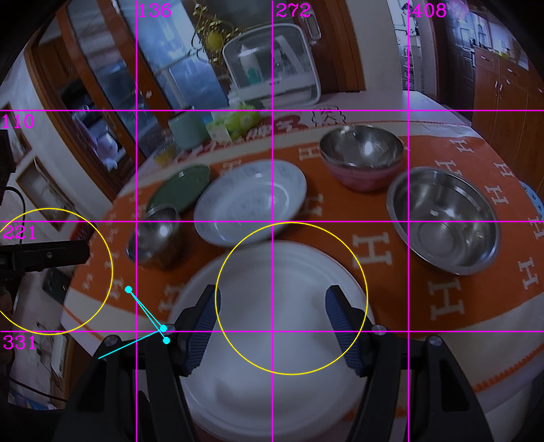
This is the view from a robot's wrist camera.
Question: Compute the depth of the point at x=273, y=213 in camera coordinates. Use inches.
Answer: 11.5 inches

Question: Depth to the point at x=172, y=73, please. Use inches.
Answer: 22.2 inches

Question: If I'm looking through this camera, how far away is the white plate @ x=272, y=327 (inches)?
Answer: 7.8 inches

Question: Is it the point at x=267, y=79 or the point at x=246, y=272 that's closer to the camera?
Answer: the point at x=246, y=272

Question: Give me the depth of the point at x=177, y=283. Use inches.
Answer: 10.8 inches

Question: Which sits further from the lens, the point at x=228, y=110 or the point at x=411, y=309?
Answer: the point at x=228, y=110

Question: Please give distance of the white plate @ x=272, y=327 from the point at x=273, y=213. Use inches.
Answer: 6.1 inches

